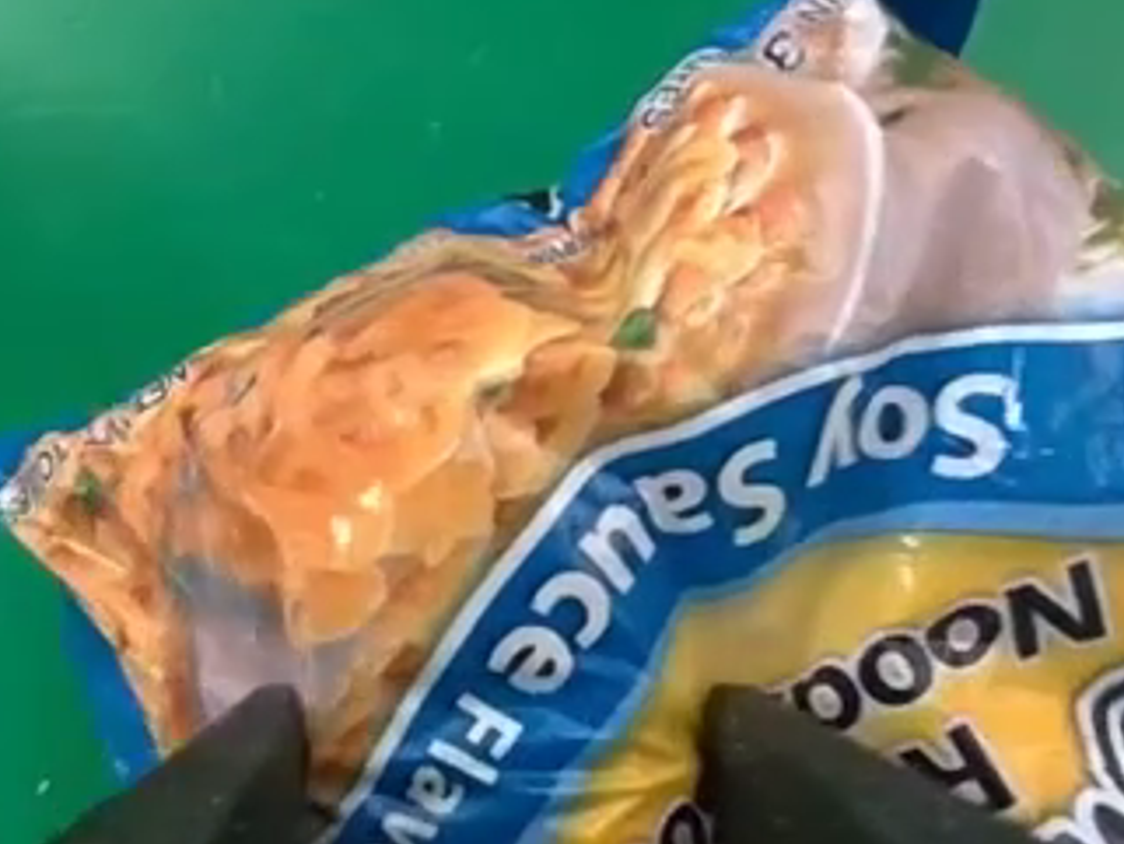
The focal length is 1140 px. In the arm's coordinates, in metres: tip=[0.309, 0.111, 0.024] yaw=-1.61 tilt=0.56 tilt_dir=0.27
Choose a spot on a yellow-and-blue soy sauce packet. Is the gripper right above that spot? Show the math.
Yellow-and-blue soy sauce packet: pixel (747, 600)
Going straight down, the gripper lands at: (510, 737)
Offset right in the picture ≈ 0.023 m
Offset up in the picture ≈ 0.011 m
Picture right, in the arm's axes = (cos(yaw), sin(yaw)) = (cos(-1.61), sin(-1.61)) = (-0.039, -0.999)
Picture up, in the arm's axes = (-sin(yaw), cos(yaw)) = (0.999, -0.039)
Move = offset right × picture right + offset up × picture up = 0.023 × (-0.039, -0.999) + 0.011 × (0.999, -0.039) = (0.010, -0.023) m
Goal = tip + move = (0.309, 0.111) + (0.010, -0.023) = (0.319, 0.088) m
Length of the move = √(0.010² + (-0.023)²) = 0.025 m
Lined up (within 0.02 m)? 0.025 ≥ 0.02, so no
